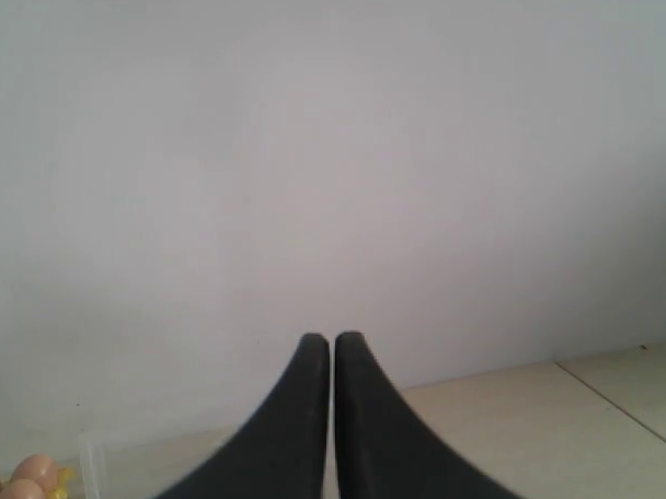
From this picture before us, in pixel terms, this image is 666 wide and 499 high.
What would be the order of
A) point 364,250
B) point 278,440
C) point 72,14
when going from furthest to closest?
point 364,250, point 72,14, point 278,440

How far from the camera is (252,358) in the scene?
2.203 feet

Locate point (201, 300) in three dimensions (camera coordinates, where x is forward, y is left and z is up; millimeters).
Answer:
(638, 155, -59)

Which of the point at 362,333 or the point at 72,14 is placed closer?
the point at 72,14

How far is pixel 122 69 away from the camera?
0.550 m

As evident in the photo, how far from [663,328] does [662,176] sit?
21.6 centimetres

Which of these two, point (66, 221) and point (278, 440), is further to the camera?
point (66, 221)

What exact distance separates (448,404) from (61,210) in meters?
0.497

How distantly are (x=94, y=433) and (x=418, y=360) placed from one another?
0.407m

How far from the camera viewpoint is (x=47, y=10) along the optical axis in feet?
1.718

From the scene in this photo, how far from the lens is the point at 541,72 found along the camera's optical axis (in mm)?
618

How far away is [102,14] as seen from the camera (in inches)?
20.93

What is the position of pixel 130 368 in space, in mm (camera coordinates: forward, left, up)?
(651, 239, -140)

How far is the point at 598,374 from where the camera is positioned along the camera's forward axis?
2.267 ft

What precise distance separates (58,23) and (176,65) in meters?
0.115

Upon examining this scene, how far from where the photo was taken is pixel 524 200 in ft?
2.180

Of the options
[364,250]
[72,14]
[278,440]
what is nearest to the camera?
[278,440]

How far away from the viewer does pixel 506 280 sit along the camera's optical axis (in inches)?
27.29

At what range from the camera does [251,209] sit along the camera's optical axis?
24.18 inches

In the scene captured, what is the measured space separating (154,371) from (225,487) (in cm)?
63.5

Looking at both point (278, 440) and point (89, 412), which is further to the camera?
point (89, 412)

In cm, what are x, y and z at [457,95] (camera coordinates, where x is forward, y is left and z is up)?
(61.1, -14.2, 17.6)

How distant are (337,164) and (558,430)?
37.1 cm
